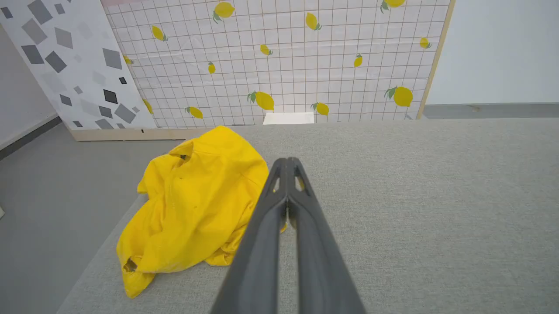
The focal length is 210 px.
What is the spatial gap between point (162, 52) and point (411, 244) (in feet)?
3.35

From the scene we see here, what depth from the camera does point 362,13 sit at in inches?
29.01

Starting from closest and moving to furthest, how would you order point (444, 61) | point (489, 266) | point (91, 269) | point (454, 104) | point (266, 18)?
point (489, 266) → point (91, 269) → point (266, 18) → point (444, 61) → point (454, 104)

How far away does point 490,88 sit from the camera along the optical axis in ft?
3.35

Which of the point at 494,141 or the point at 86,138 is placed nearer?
the point at 494,141

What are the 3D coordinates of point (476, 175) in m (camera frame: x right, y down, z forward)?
(0.276, 0.037, 0.287)

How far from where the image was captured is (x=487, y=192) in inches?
10.36

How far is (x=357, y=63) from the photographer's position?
0.84 metres

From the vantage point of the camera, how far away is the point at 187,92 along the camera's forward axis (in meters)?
0.96

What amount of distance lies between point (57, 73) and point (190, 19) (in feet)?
2.39

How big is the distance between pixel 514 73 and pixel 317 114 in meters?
0.98

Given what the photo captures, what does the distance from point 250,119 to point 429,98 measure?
0.92m

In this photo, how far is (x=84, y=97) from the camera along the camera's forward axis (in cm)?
101.6

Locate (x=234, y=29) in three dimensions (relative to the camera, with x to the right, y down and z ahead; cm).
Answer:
(-16.2, -45.1, 80.1)

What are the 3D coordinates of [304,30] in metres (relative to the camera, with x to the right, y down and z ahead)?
(0.099, -0.441, 0.785)

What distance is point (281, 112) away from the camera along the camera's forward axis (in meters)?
0.99

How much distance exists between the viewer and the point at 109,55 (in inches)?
34.73

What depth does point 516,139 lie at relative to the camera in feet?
1.15

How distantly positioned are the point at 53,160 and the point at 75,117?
0.919 feet

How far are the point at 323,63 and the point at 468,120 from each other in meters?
0.55

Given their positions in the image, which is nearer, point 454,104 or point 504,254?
point 504,254

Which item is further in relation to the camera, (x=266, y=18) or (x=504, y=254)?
(x=266, y=18)

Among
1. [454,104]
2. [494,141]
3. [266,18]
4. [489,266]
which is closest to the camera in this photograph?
[489,266]
